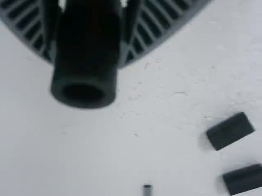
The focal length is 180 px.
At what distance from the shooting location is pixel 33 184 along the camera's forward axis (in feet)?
0.819
